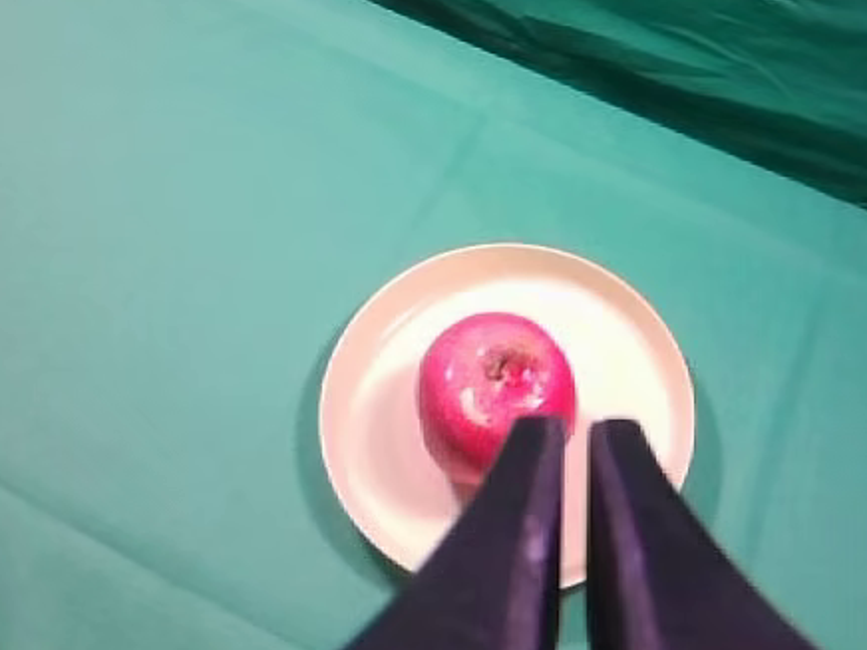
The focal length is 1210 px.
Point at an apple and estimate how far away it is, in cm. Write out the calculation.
Location: (494, 376)
Edges: (423, 429), (560, 347)
Size in pixels = √((560 - 423)² + (429 - 347)²) = 160 px
Actual size ≈ 6.6 cm
Distance = focal length × actual size / size in pixels = 1210 × 6.6 / 160 = 49.9 cm
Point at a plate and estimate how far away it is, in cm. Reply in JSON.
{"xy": [621, 330], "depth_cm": 57.0}
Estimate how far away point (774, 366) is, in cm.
57.5
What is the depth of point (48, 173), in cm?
59.6
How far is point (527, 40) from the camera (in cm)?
67.5
